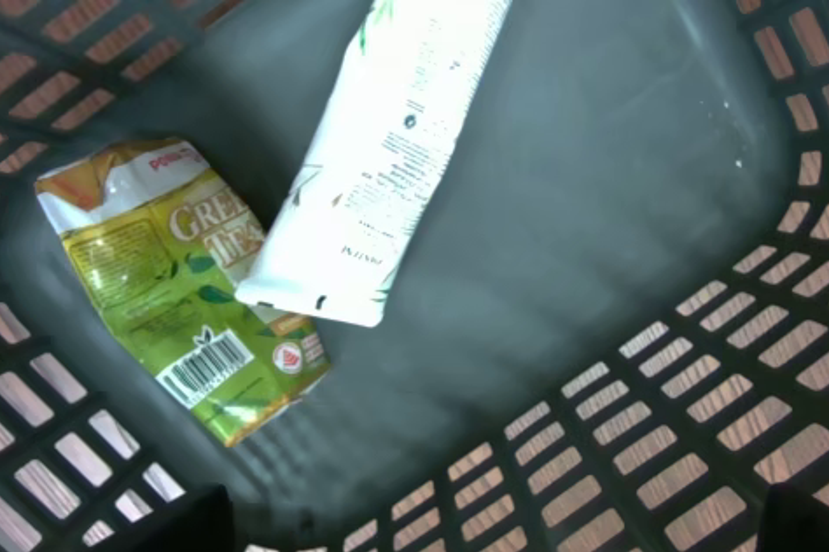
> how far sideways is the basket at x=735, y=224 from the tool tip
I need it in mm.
Right 134 mm.
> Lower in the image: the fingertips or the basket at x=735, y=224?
The fingertips.
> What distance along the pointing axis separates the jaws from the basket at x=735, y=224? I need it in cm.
22.4 cm.
